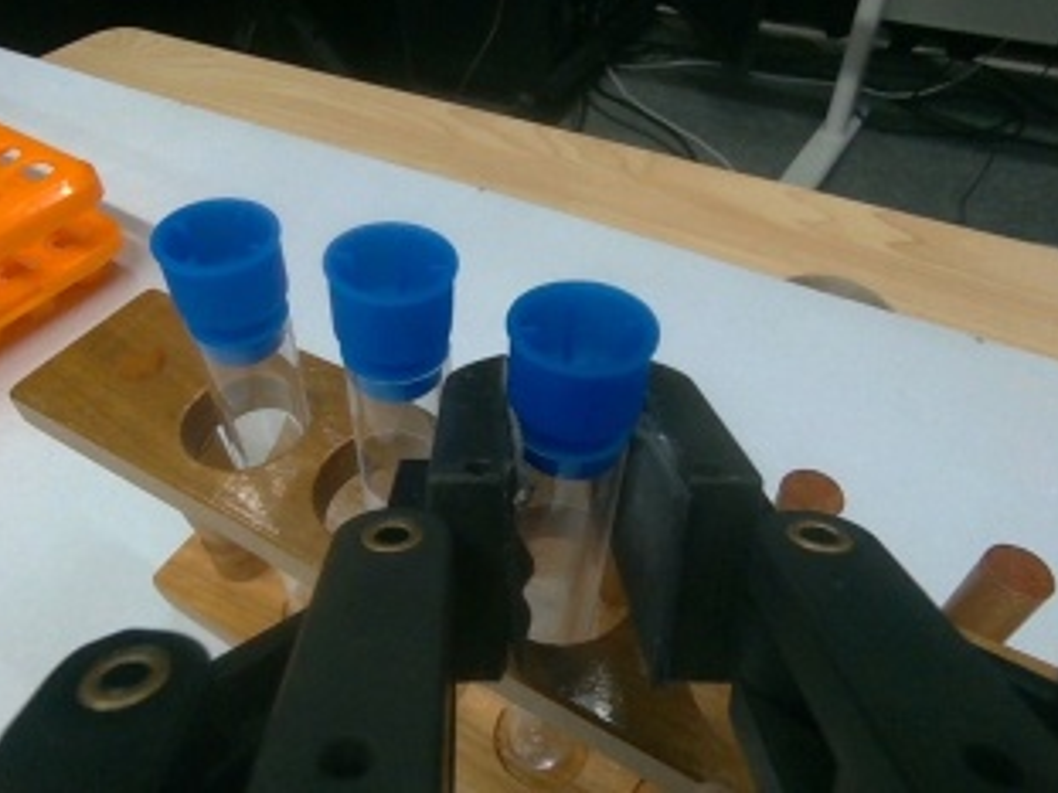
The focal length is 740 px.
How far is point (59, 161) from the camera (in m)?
0.270
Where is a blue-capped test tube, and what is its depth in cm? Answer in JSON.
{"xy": [216, 250], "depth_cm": 9.5}
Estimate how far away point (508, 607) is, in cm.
7.7
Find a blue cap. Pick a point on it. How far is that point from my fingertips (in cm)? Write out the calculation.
Where the fingertips would meet: pixel (546, 426), depth: about 11.2 cm
Blue cap: pixel (392, 263), depth: about 8.0 cm
Forward = object depth - fingertip depth = 8.0 - 11.2 = -3.2 cm
Right of the fingertips: about -1.9 cm
Down from the fingertips: about -1.9 cm
Total distance = sqrt(forward^2 + right^2 + down^2) = sqrt((-3.2)^2 + (-1.9)^2 + (-1.9)^2) = 4.2 cm
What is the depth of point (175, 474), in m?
0.119
